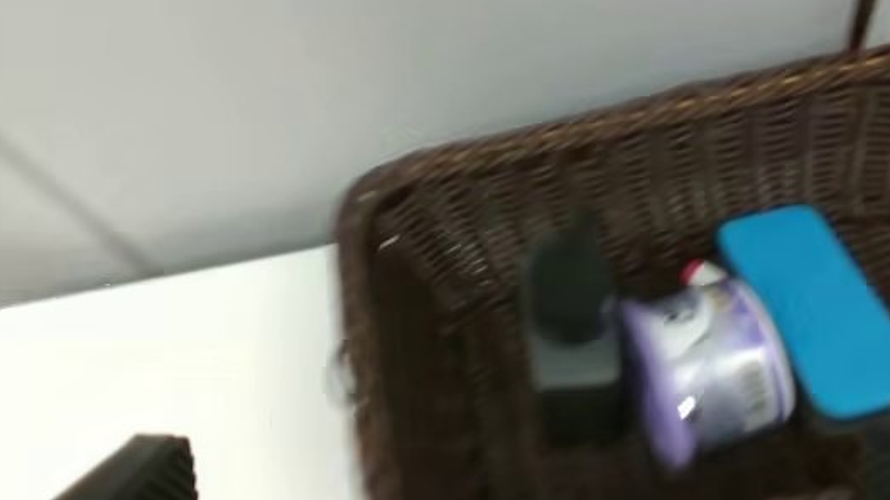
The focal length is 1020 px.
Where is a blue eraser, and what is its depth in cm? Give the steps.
Pixel: (857, 365)
Edge pixels: (780, 335), (868, 284)
Apparent size = √((868 − 780)² + (335 − 284)²) = 102 px
Physical size ≈ 4.6 cm
Depth = focal length × physical size ÷ apparent size = 1020 × 4.6 ÷ 102 = 46.0 cm
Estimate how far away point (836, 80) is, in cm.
47.2
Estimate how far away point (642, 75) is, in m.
0.540
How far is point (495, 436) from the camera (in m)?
0.491
